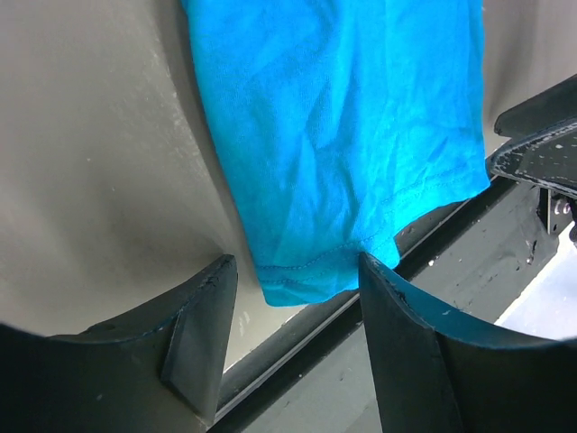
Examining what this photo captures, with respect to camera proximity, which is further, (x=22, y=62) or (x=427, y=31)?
(x=427, y=31)

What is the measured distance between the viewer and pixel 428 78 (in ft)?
0.561

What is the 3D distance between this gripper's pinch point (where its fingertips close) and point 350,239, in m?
0.029

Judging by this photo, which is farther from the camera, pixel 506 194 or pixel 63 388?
pixel 506 194

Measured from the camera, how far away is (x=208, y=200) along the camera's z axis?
0.454ft

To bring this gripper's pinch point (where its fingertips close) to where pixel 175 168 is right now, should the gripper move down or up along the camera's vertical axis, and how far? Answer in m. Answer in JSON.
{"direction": "up", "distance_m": 0.037}

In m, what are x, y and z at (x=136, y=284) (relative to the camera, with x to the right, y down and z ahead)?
(-0.059, 0.026, 0.133)

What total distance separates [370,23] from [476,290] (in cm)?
22.2

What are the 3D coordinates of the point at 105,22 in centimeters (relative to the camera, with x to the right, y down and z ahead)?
(-5.6, -5.8, 10.4)

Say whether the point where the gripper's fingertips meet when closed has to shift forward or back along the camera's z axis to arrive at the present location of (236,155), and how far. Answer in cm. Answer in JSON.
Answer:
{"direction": "back", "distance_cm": 2.1}

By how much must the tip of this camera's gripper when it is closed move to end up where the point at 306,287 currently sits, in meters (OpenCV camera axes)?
(0.005, 0.012, 0.007)

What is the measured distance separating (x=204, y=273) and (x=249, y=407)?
0.111 meters

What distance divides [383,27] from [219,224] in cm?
10.7

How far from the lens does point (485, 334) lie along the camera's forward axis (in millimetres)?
66

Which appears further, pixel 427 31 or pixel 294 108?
pixel 427 31

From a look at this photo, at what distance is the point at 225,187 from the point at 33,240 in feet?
0.217

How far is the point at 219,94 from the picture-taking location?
11.7 centimetres

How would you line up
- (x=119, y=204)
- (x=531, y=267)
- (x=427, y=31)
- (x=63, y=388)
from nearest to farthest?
(x=63, y=388)
(x=119, y=204)
(x=427, y=31)
(x=531, y=267)

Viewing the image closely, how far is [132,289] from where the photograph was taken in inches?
5.21

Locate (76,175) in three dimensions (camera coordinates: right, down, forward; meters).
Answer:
(-0.069, -0.013, 0.111)

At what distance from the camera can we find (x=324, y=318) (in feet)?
0.694

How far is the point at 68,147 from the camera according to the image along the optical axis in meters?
0.108

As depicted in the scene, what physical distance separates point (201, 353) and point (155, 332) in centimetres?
3.1

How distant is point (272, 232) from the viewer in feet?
0.471

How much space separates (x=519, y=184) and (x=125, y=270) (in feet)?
0.918

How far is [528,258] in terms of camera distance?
0.308 m

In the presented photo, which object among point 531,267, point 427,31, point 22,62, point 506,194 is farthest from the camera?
point 531,267
